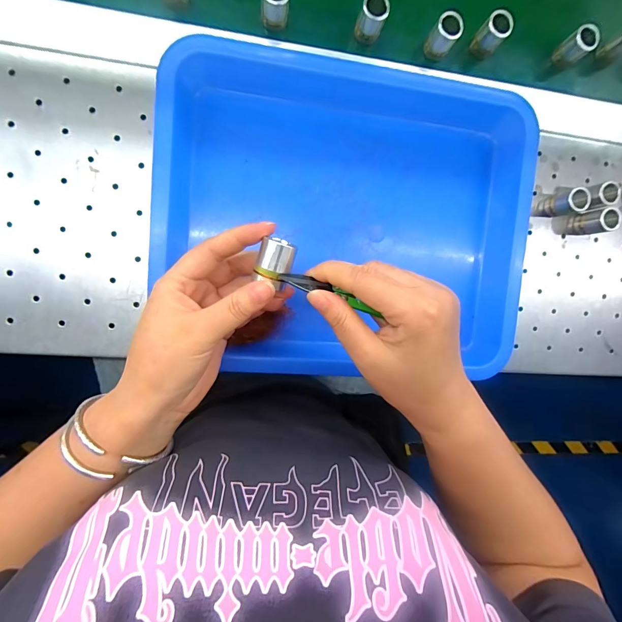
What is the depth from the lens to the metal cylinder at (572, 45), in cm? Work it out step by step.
Edges: (555, 65), (598, 27)
True size across the line of sight ≈ 5.6 cm
Size in the image = √((598 - 555)² + (65 - 27)²) = 57 px
Focal length ≈ 340 px
Depth = focal length · true size / size in the image = 340 · 5.6 / 57 = 33.4 cm
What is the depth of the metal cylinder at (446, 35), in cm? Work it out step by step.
Edges: (458, 13), (430, 59)
True size across the line of sight ≈ 5.0 cm
Size in the image = √((458 - 430)² + (59 - 13)²) = 54 px
Depth = focal length · true size / size in the image = 340 · 5.0 / 54 = 31.5 cm
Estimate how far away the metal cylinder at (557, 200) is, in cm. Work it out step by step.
Edges: (531, 207), (591, 197)
True size across the line of sight ≈ 5.9 cm
Size in the image = √((591 - 531)² + (207 - 197)²) = 61 px
Depth = focal length · true size / size in the image = 340 · 5.9 / 61 = 32.9 cm
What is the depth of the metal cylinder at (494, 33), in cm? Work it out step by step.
Edges: (509, 11), (475, 56)
True size across the line of sight ≈ 5.3 cm
Size in the image = √((509 - 475)² + (56 - 11)²) = 56 px
Depth = focal length · true size / size in the image = 340 · 5.3 / 56 = 32.2 cm
